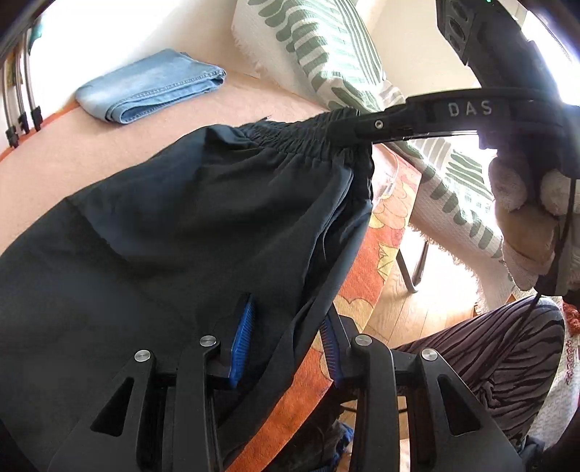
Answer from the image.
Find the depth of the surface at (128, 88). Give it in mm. I'd estimate 233 mm.
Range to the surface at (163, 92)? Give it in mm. Approximately 241 mm.
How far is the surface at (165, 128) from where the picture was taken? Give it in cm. I'd estimate 22 cm.
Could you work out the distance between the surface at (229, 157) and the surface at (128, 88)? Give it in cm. Just about 29 cm.
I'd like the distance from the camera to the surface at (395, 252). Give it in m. Close to 0.21 m.
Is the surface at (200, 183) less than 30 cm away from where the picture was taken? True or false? true
